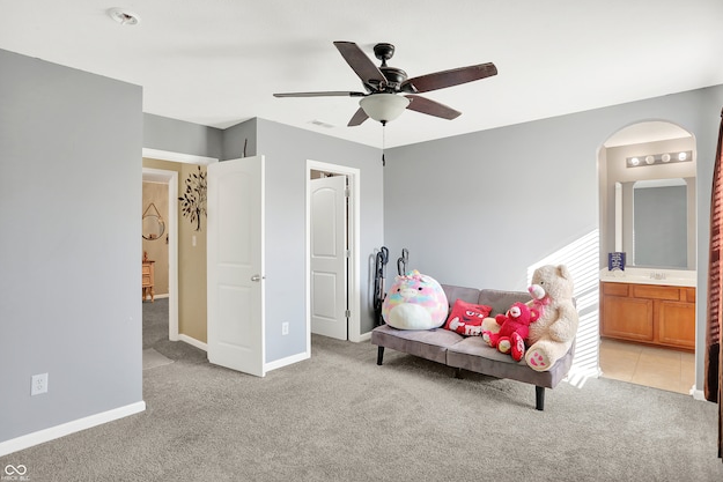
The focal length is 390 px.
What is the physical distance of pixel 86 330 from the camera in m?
2.77

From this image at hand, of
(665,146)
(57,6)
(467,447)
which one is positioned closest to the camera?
(57,6)

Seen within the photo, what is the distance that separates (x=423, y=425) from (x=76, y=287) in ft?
8.45

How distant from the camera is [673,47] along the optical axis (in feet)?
7.85

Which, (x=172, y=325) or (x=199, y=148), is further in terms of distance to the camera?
(x=172, y=325)

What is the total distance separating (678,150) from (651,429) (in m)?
3.39

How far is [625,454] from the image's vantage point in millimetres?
2340

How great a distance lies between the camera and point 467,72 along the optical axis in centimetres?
202

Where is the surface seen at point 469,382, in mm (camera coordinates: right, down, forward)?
(951, 1246, 3471)

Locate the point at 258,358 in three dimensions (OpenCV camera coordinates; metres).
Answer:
(-0.94, 1.08, 3.62)

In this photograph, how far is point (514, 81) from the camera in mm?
2913

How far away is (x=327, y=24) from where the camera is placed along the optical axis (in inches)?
83.9

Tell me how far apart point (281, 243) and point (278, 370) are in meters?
1.25

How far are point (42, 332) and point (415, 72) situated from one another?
10.0 feet

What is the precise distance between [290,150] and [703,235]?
12.1ft

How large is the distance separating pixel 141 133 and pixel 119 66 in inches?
20.1

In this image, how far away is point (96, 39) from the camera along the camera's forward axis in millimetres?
2305

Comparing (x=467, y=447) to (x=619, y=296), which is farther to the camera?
(x=619, y=296)

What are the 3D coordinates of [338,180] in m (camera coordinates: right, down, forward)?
(-0.29, -0.76, 4.98)

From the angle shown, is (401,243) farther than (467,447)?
Yes

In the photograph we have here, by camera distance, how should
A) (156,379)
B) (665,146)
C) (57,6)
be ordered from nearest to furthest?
(57,6)
(156,379)
(665,146)

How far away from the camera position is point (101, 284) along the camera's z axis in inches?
112

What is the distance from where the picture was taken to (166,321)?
5.94 m
